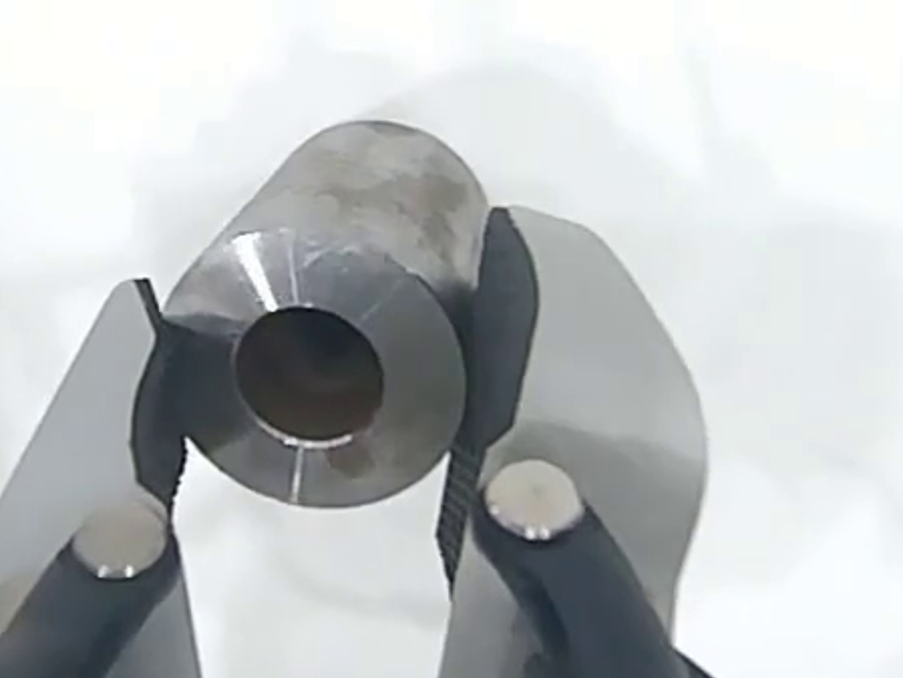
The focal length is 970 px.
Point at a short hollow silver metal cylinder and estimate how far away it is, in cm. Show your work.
Pixel: (326, 361)
Endpoints: (169, 291), (456, 328)
Apparent size = sqrt((456 - 169)**2 + (328 - 291)**2) = 289 px
True size ~ 3.3 cm
Depth = focal length * true size / apparent size = 970 * 3.3 / 289 = 11.1 cm
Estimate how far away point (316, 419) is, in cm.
12.1
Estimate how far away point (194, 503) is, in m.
0.200
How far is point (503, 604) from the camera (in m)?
0.081
